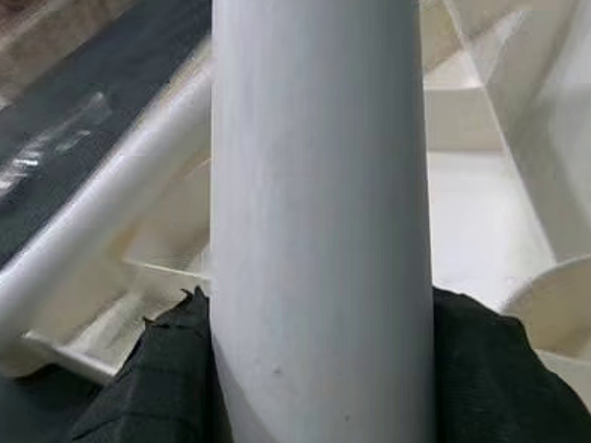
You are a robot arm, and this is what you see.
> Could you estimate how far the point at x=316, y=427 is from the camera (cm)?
Around 6.9 cm.
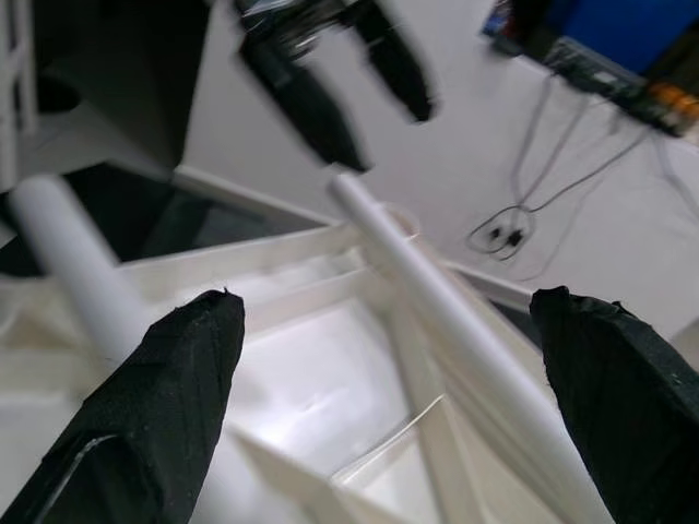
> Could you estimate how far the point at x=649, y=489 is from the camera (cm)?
Around 6.8 cm.
